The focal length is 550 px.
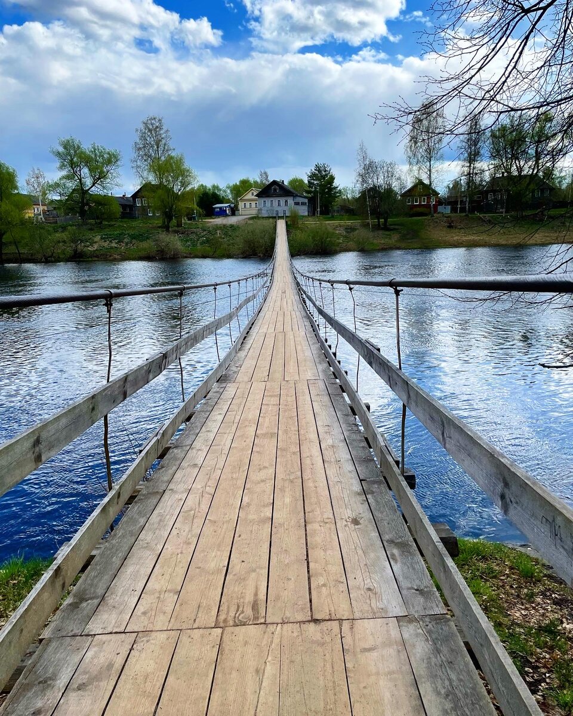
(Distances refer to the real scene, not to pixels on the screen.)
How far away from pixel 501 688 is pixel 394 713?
0.26m

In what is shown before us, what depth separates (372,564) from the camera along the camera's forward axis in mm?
1989

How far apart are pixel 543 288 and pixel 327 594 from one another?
46.2 inches

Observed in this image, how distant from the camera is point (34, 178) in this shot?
243ft

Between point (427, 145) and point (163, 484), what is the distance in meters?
3.12

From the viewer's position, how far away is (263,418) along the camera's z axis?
3973mm

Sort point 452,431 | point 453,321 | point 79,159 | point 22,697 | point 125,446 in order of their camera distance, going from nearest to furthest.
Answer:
point 22,697, point 452,431, point 125,446, point 453,321, point 79,159

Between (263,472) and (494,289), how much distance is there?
1.56m

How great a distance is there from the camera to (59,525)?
5.25 m

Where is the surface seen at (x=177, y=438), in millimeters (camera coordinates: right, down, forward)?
(-703, 518, 3568)

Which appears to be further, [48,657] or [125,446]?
[125,446]

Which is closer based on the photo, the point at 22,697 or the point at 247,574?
the point at 22,697

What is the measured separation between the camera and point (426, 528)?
6.36 feet

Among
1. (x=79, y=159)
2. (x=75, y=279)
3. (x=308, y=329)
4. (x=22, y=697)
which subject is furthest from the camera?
(x=79, y=159)

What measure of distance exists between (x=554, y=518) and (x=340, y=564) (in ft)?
3.53

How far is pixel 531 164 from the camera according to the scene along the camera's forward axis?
13.2ft

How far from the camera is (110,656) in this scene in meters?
1.56

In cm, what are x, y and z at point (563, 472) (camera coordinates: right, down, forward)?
(292, 121, 583)

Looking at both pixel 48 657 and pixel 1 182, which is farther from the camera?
pixel 1 182

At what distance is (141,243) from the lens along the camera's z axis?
44844 millimetres

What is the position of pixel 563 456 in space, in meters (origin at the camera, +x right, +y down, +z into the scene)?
(3.10, 1.11, 6.20)

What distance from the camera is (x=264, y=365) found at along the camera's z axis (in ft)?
20.2

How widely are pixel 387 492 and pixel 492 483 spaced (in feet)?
3.95
